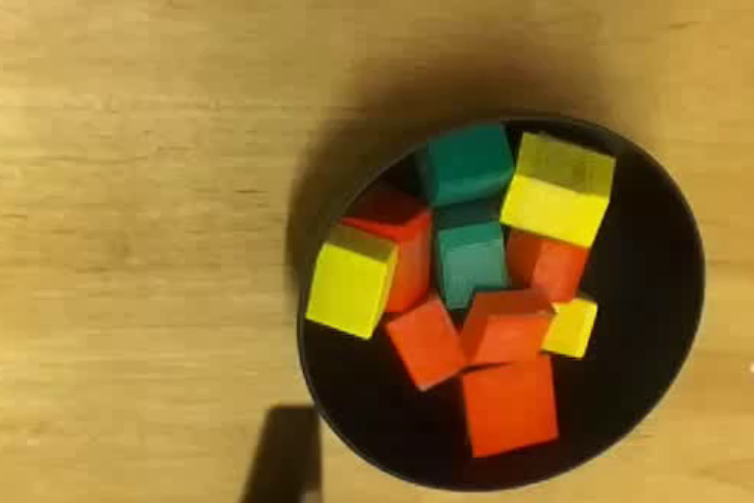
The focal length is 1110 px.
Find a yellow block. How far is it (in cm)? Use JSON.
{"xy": [353, 284], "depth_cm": 45.3}
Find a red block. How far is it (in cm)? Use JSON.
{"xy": [509, 408], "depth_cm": 51.2}
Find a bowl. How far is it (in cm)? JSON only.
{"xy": [657, 302], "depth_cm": 50.0}
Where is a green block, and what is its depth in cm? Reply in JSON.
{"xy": [473, 261], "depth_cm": 48.1}
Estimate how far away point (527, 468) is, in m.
0.528
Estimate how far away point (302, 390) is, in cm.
52.0
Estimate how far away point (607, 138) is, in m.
0.454
